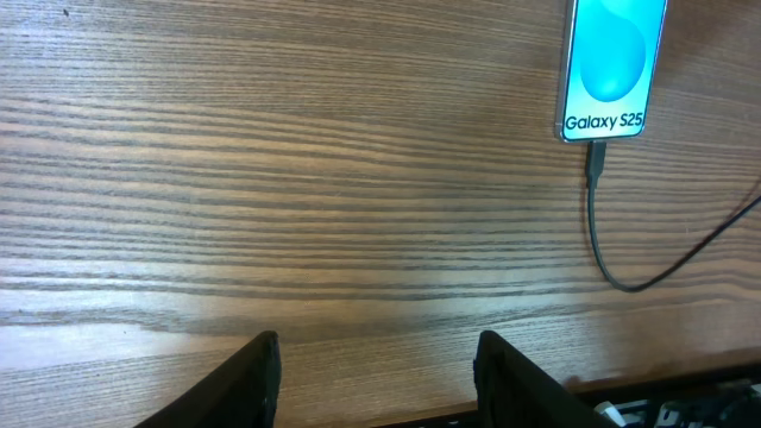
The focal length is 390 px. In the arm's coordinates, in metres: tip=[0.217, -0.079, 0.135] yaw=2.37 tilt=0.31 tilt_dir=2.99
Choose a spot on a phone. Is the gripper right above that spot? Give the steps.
Phone: pixel (614, 27)
Going straight down, the gripper lands at: (316, 204)
Gap right in the picture ≈ 0.192 m
Gap up in the picture ≈ 0.110 m
Picture right, in the arm's axes = (cos(yaw), sin(yaw)) = (cos(2.37), sin(2.37)) = (-0.717, 0.697)
Picture up, in the arm's axes = (-sin(yaw), cos(yaw)) = (-0.697, -0.717)
Move = gap right * picture right + gap up * picture up = 0.192 * (-0.717, 0.697) + 0.110 * (-0.697, -0.717) = (-0.214, 0.055) m
Goal = tip + move = (0.217, -0.079) + (-0.214, 0.055) = (0.003, -0.024) m
Distance to move = sqrt((-0.214)^2 + 0.055^2) = 0.221 m
Lined up (within 0.02 m)? 0.221 >= 0.02, so no
